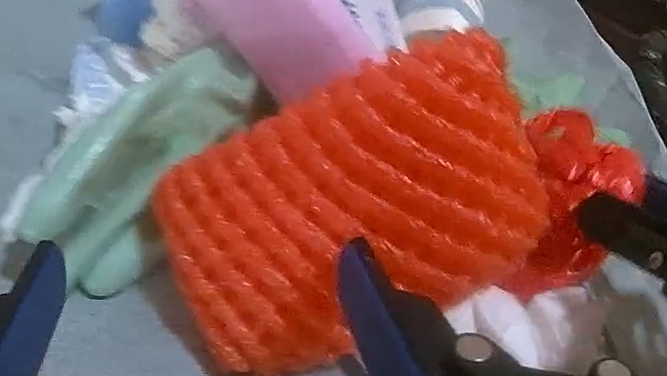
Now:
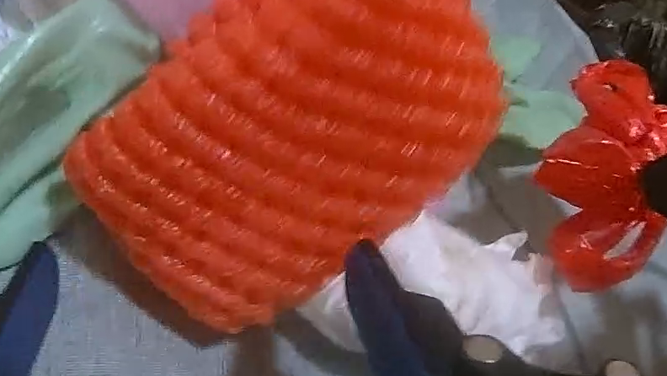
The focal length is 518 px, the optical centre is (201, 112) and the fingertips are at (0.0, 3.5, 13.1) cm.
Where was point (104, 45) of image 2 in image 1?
[201, 99]
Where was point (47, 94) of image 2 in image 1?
[150, 143]
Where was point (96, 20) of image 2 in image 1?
[194, 76]
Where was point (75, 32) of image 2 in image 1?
[177, 87]
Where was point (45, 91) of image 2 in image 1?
[149, 140]
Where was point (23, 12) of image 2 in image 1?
[121, 65]
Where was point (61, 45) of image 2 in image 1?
[165, 99]
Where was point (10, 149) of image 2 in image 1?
[113, 191]
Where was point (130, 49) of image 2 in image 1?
[223, 103]
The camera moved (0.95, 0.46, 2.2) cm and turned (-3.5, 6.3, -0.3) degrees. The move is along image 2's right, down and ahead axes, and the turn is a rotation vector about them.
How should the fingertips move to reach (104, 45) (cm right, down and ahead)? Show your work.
Same point in image 1: (201, 99)
Lens distortion: small
With the camera's turn undone = (201, 99) rotated by (3.5, -6.3, 0.3) degrees = (144, 67)
Disparity in x = 144 − 104 = 40 px
Pixels from centre = 144 − 201 = -57 px
Depth = (focal length × move right − pixels from centre × move ahead) / disparity = (518 × 0.95 − (-57) × 2.2) / 40 = (492.1 − (-125.4)) / 40 = 617.5 / 40 = 15.4 cm
Right of the camera = (x − centre x) × depth / focal length = (104 − 201) × 15.4 / 518 = -2.9 cm
Down from the camera = (y − centre y) × depth / focal length = (45 − 112) × 15.4 / 518 = -2.0 cm
From the fingertips = (right, down, depth) − fingertips = (-2.9, -2.0, 15.4) − (0.0, 3.5, 13.1) = (-2.9, -5.5, 2.3) cm
Between the fingers? no
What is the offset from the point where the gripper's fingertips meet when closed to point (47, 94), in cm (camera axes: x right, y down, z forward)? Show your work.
Same point in image 1: (150, 143)
Lens distortion: too large to triangulate
Depth ≈ 14.3 cm
Right of the camera = (x − centre x) × depth / focal length = (47 − 201) × 14.3 / 518 = -4.3 cm
Down from the camera = (y − centre y) × depth / focal length = (94 − 112) × 14.3 / 518 = -0.5 cm
From the fingertips = (right, down, depth) − fingertips = (-4.3, -0.5, 14.3) − (0.0, 3.5, 13.1) = (-4.3, -4.0, 1.2) cm
Between the fingers? no
